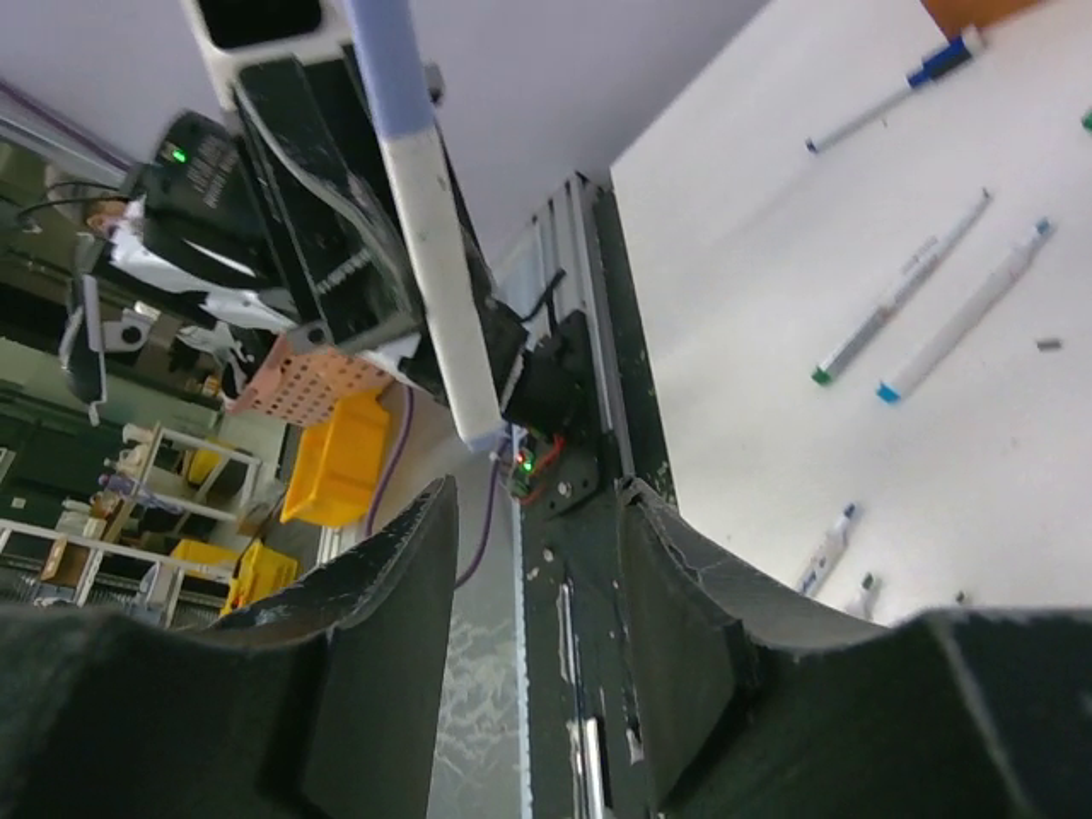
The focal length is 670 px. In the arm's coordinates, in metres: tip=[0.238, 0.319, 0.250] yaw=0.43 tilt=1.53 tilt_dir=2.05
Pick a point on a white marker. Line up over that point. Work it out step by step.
White marker: pixel (836, 541)
Where the gripper would land: (972, 666)
Error right in the picture: about -0.043 m
Error up in the picture: about 0.070 m
Picture right, in the arm's axes = (cos(yaw), sin(yaw)) = (cos(0.43), sin(0.43)) = (0.909, 0.417)
Picture up, in the arm's axes = (-sin(yaw), cos(yaw)) = (-0.417, 0.909)
Move = error right * picture right + error up * picture up = -0.043 * (0.909, 0.417) + 0.070 * (-0.417, 0.909) = (-0.068, 0.046) m
Goal = tip + move = (0.238, 0.319) + (-0.068, 0.046) = (0.170, 0.365) m
Length of the move = sqrt((-0.068)^2 + 0.046^2) = 0.082 m
Lined up to begin with (within 0.02 m)? 0.082 >= 0.02, so no
